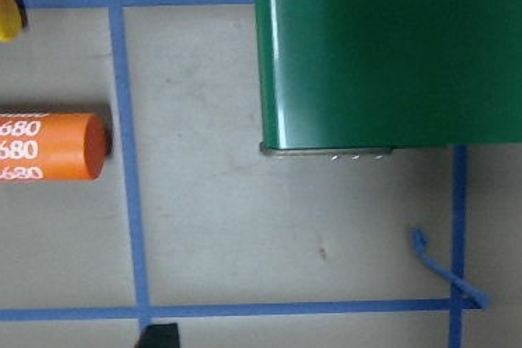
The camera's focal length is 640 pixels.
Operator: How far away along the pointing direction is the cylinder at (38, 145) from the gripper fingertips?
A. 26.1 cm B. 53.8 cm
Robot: A
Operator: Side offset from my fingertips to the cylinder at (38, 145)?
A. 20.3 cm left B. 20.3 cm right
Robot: A
